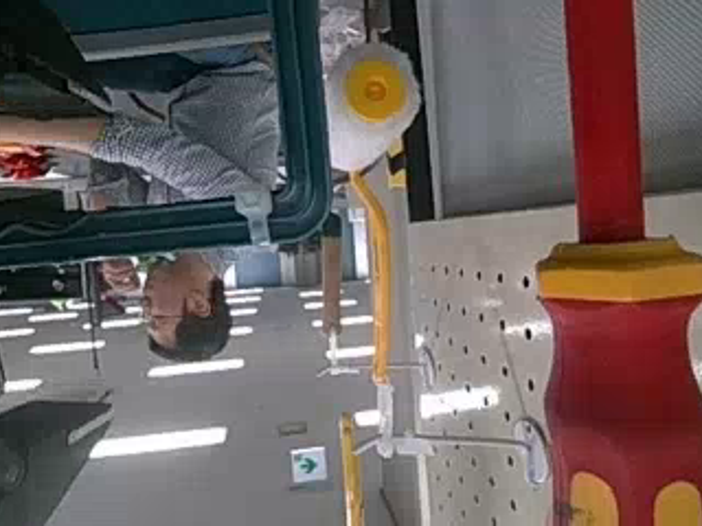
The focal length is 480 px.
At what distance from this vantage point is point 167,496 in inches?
117.84

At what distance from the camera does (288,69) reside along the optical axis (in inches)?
4.43

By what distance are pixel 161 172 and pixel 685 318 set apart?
1010 millimetres

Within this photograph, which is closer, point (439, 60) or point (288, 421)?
point (439, 60)

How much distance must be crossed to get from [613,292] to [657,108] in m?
0.182

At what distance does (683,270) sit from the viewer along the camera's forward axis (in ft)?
0.228

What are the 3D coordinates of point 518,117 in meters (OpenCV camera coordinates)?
(0.108, -0.095, 0.315)

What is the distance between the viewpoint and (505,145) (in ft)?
1.099

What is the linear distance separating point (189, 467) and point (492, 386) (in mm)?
3278

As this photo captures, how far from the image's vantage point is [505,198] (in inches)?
13.41

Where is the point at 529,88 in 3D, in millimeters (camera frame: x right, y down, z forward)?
(110, -108, 300)

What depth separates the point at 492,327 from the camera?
30.9 cm

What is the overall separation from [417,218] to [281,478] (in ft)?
10.030

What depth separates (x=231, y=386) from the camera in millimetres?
3388

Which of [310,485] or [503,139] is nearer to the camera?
[503,139]

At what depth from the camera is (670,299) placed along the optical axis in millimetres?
70

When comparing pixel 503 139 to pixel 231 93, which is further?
pixel 231 93

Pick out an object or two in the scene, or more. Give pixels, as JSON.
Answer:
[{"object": "striped shirt", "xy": [189, 136]}]
